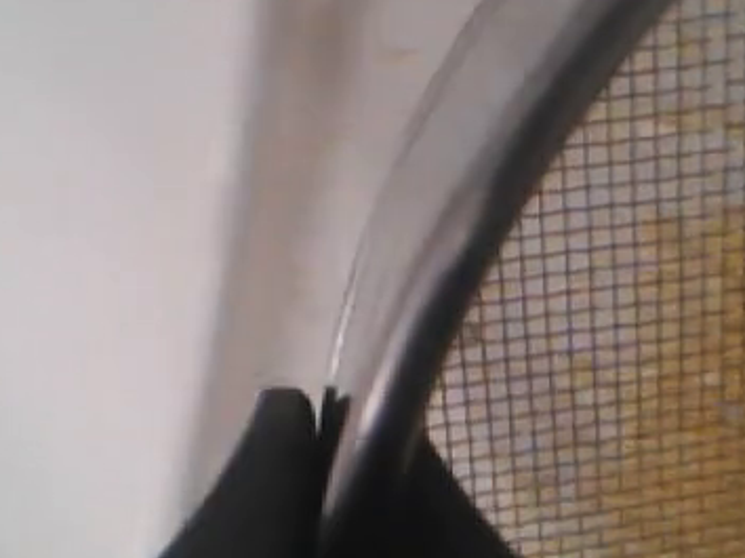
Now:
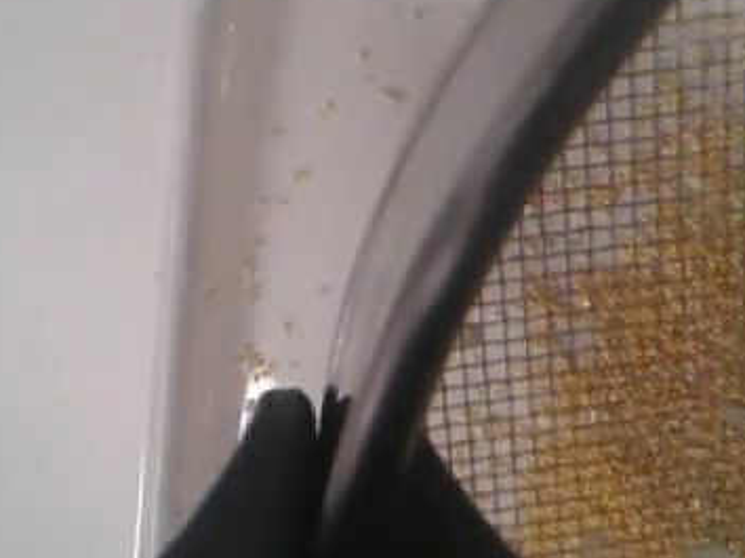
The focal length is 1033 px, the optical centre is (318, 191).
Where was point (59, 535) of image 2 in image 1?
[76, 439]
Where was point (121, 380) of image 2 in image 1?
[181, 264]
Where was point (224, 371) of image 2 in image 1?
[309, 269]
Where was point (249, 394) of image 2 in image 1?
[334, 300]
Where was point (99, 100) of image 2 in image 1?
out of view
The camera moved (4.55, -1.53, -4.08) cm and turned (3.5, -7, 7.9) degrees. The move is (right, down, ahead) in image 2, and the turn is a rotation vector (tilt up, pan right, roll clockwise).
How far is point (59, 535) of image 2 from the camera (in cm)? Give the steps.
In image 1: (76, 439)
Lens distortion: small
With the camera's turn undone = (76, 439) rotated by (-3.5, 7, -7.9) degrees = (243, 524)
Disparity in x = 243 − 59 = 184 px
Pixels from centre = 243 − 318 = -75 px
Depth = (focal length × move right − pixels from centre × move ahead) / disparity = (1033 × 4.55 − (-75) × (-4.08)) / 184 = (4700.15 − 306) / 184 = 4394.15 / 184 = 23.9 cm
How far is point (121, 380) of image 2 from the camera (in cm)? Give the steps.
In image 1: (181, 264)
Lens distortion: small
With the camera's turn undone = (181, 264) rotated by (-3.5, 7, -7.9) degrees = (323, 336)
Disparity in x = 323 − 121 = 202 px
Pixels from centre = 323 − 318 = 5 px
Depth = (focal length × move right − pixels from centre × move ahead) / disparity = (1033 × 4.55 − 5 × (-4.08)) / 202 = (4700.15 − (-20.4)) / 202 = 4720.55 / 202 = 23.4 cm
